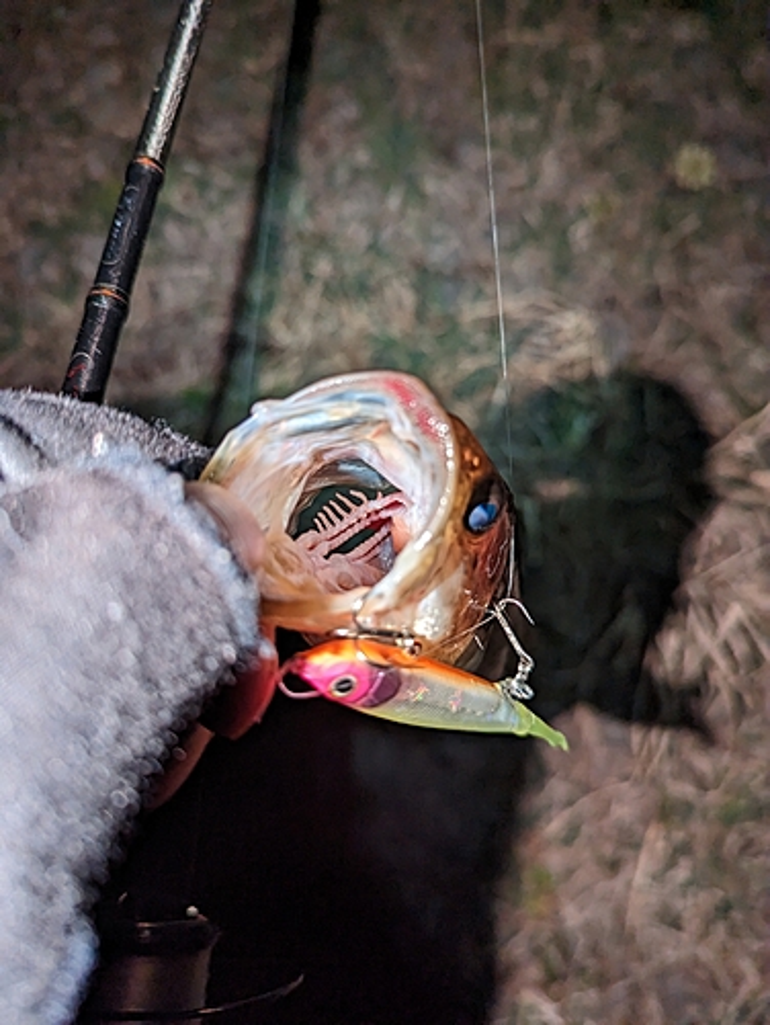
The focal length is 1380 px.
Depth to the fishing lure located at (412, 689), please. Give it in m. 0.361 m
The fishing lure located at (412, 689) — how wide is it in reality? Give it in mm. 18 mm
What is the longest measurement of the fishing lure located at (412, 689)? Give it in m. 0.075 m
